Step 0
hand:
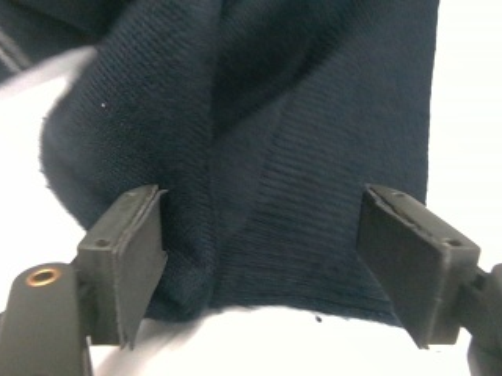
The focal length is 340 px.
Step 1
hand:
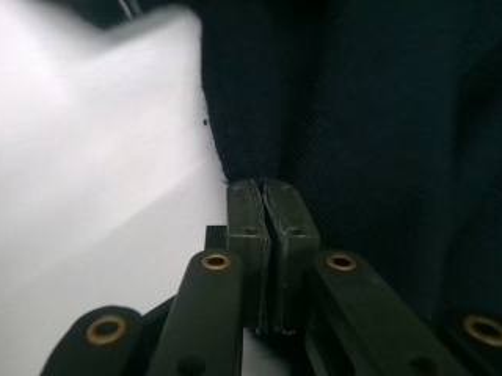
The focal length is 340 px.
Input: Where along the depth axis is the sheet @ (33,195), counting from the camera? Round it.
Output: 5 in
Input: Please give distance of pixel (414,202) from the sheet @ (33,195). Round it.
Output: 6 in
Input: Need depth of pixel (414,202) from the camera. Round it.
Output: 5 in
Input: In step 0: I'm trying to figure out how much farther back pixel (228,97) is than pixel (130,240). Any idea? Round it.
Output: 2 in
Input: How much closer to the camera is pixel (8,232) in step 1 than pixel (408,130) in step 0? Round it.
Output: 1 in
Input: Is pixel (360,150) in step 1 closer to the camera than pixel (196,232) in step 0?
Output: nope
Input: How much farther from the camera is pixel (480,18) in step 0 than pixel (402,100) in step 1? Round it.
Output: 4 in
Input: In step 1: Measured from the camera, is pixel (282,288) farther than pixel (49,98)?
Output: nope
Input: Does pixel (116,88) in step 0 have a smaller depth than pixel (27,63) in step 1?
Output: yep
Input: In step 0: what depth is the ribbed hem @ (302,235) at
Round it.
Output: 4 in
